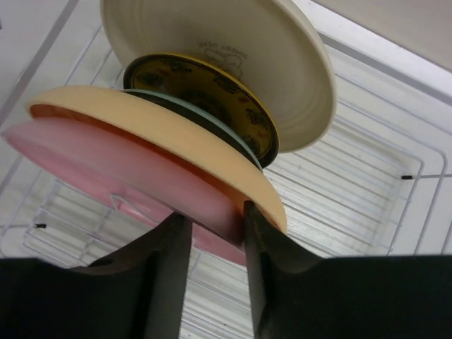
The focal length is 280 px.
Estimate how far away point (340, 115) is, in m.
0.34
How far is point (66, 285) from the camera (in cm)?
3.7
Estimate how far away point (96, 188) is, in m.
0.23
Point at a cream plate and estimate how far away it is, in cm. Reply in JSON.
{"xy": [263, 42], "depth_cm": 17.6}
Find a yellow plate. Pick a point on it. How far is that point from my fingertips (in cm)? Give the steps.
Where the fingertips would meet: at (217, 207), depth ≈ 14.9 cm
Yellow plate: at (182, 77), depth ≈ 22.5 cm
Ahead = object depth - fingertip depth = 22.5 - 14.9 = 7.6 cm
Right of the fingertips ≈ -3.1 cm
Down from the fingertips ≈ -9.5 cm
Distance = √(ahead² + right² + down²) = √(7.6² + (-3.1)² + (-9.5)²) = 12.6 cm
